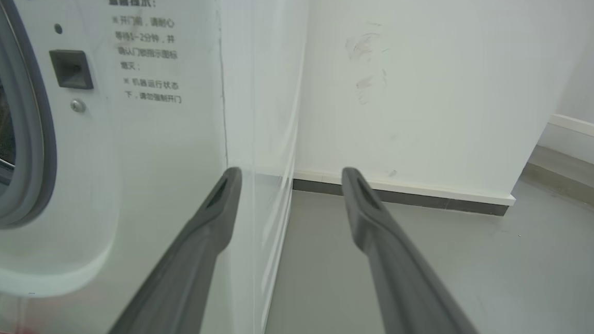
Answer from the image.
<question>Distance from camera: which is greater, the grey-rimmed porthole at (34, 132) or the white wall at (423, 80)? Use a full sentence.</question>
<answer>Measured from the camera, the farther of the grey-rimmed porthole at (34, 132) and the white wall at (423, 80) is the white wall.</answer>
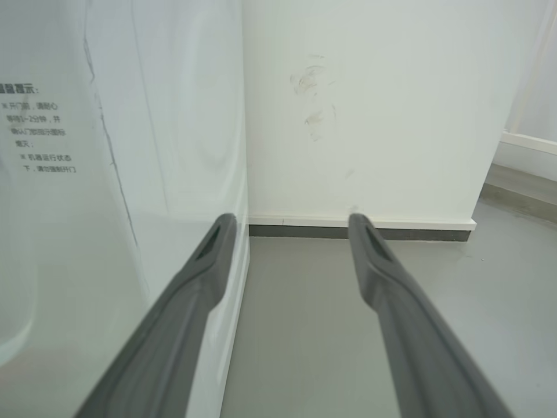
<question>Distance from camera: which is greater, the surface at (172, 48) or the machine at (93, 175)? Use a full sentence.</question>
<answer>Measured from the camera, the farther of the surface at (172, 48) and the machine at (93, 175) is the surface at (172, 48).</answer>
